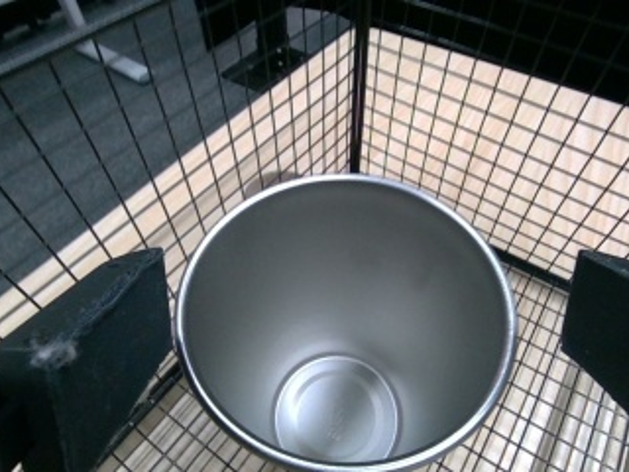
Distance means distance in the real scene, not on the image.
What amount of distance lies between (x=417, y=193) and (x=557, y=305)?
0.164 m

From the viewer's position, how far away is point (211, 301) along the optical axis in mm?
126

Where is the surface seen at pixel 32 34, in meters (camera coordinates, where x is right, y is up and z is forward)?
(-1.243, 0.889, 1.908)

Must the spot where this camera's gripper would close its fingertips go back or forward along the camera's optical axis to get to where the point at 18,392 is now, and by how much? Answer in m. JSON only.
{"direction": "back", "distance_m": 0.060}

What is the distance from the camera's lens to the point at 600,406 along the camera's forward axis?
0.204 m

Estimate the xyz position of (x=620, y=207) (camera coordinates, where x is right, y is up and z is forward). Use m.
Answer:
(0.215, 0.020, 0.291)

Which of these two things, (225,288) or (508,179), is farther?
(508,179)

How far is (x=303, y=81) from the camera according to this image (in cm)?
40.2

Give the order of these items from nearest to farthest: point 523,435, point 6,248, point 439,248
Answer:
point 439,248, point 523,435, point 6,248

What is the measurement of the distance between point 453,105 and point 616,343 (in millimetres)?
331

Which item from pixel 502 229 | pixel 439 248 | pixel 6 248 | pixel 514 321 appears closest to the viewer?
pixel 514 321

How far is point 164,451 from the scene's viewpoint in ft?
0.652

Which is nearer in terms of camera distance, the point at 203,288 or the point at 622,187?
the point at 203,288

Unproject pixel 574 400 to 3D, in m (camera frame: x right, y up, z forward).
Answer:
(0.131, -0.083, 0.209)

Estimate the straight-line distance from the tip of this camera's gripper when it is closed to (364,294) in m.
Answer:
0.055

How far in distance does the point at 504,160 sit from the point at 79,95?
1.712 metres

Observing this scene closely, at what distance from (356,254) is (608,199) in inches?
9.53

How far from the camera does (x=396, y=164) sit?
0.324 metres

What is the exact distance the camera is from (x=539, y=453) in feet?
0.637

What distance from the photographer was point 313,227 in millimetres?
147

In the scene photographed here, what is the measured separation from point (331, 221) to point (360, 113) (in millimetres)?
123

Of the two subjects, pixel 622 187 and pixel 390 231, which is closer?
pixel 390 231

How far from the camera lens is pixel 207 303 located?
0.404 feet

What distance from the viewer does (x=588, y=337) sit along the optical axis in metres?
0.082

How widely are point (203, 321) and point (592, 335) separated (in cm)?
9.5

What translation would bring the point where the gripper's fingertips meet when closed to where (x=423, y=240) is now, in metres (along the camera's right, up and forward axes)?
(0.022, 0.006, 0.023)

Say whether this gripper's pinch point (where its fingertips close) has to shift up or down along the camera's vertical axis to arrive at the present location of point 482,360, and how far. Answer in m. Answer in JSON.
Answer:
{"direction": "down", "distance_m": 0.026}
